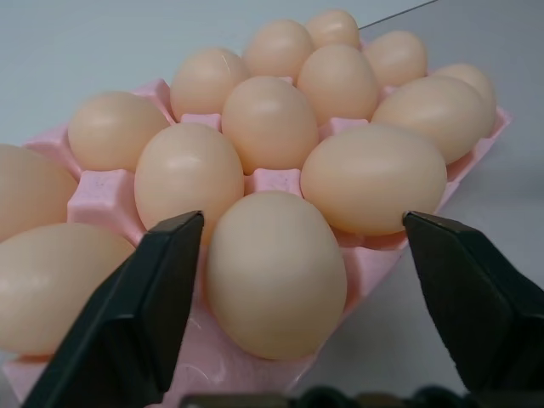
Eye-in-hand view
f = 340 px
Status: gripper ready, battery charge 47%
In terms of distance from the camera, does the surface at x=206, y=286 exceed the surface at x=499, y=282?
yes
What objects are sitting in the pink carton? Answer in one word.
Eggs
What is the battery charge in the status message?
47%
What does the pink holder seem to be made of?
It seems to be made of moulded plastic.
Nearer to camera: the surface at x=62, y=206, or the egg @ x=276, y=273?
the egg @ x=276, y=273
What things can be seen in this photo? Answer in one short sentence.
There are many light brown eggs, a pink carton, a pale grey surface and two black gripper fingers.
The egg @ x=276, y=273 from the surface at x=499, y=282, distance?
0.047 metres
